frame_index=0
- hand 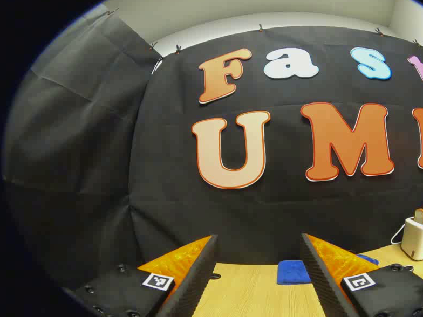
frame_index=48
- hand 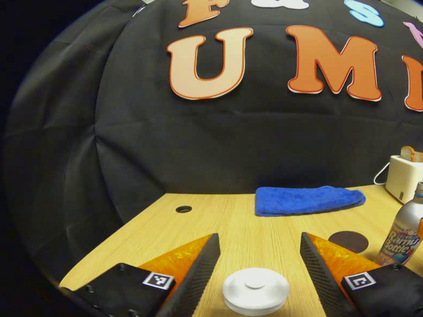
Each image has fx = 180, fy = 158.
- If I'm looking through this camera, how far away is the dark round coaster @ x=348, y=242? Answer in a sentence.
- The dark round coaster @ x=348, y=242 lies at roughly 0.233 m from the camera.
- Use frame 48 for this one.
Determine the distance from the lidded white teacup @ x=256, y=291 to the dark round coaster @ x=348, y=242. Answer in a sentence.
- From the lidded white teacup @ x=256, y=291 to the dark round coaster @ x=348, y=242 it is 0.247 m.
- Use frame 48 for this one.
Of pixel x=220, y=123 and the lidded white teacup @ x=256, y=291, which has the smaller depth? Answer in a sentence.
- Of the lidded white teacup @ x=256, y=291 and pixel x=220, y=123, the one nearer the lens is the lidded white teacup @ x=256, y=291.
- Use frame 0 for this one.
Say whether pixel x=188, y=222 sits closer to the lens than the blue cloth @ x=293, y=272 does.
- no
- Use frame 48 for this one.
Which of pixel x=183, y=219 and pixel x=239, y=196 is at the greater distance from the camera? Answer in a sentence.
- Looking at pixel x=183, y=219 and pixel x=239, y=196, the one further back is pixel x=239, y=196.
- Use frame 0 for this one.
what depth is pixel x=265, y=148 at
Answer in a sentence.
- Judging by eye, pixel x=265, y=148 is 0.592 m from the camera.
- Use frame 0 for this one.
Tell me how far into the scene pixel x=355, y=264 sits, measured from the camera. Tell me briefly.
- The distance between the lens and pixel x=355, y=264 is 0.057 m.
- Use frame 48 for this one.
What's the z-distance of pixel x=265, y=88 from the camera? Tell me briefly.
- Measured from the camera, pixel x=265, y=88 is 0.494 m away.
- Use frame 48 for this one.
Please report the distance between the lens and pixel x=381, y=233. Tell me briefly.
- Pixel x=381, y=233 lies at roughly 0.207 m from the camera.
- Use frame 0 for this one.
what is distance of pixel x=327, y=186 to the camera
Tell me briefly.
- The picture puts pixel x=327, y=186 at a depth of 0.480 m.
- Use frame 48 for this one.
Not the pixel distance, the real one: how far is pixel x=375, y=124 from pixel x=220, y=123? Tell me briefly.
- The straight-line distance between pixel x=375, y=124 and pixel x=220, y=123 is 0.572 m.
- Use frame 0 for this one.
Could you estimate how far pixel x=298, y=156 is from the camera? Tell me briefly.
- The z-distance from the camera to pixel x=298, y=156 is 0.535 m.
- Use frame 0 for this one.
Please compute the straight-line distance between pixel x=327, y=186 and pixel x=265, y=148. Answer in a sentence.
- Measured point to point, pixel x=327, y=186 and pixel x=265, y=148 are 0.270 m apart.
